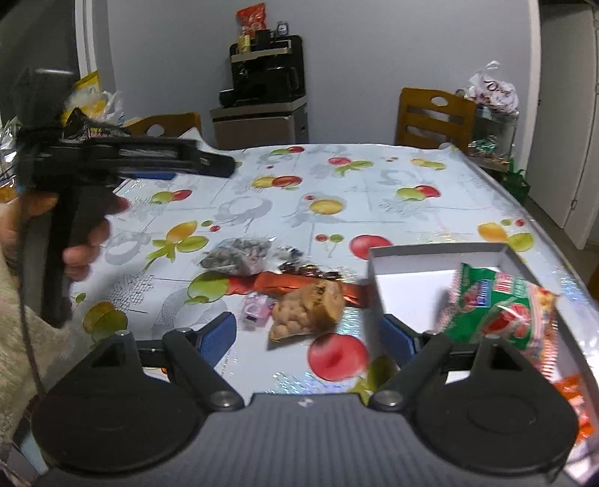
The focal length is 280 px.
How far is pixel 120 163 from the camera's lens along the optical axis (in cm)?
13.1

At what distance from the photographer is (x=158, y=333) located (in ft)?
0.879

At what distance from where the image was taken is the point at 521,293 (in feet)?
0.602

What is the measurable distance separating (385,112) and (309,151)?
897 mm

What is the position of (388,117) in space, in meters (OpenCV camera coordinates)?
(0.458, -0.734, 1.351)

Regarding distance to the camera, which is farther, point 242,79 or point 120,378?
point 242,79

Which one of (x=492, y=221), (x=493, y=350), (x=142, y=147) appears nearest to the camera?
(x=493, y=350)

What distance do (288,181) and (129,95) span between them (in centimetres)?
170.5

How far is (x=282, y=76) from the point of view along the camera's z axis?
116.4cm

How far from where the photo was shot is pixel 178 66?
129.0cm

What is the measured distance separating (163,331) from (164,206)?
1.098 ft

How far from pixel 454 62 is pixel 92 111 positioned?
5.329ft

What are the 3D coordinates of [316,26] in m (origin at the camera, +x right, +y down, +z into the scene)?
(0.058, -1.175, 1.101)

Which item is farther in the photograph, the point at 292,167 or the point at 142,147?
the point at 292,167

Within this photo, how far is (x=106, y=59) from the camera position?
75.9cm

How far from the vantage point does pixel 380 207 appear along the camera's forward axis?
44.9 centimetres

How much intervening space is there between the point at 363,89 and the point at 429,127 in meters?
0.399

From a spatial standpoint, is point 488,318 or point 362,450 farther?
point 488,318

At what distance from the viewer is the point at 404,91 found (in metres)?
1.218

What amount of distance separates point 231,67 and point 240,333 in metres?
1.493

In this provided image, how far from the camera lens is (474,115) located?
0.983m

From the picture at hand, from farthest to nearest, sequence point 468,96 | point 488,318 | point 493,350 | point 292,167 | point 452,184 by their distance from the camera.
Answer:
point 468,96, point 292,167, point 452,184, point 488,318, point 493,350

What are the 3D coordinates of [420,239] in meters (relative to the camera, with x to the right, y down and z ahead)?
(0.165, -0.018, 0.374)
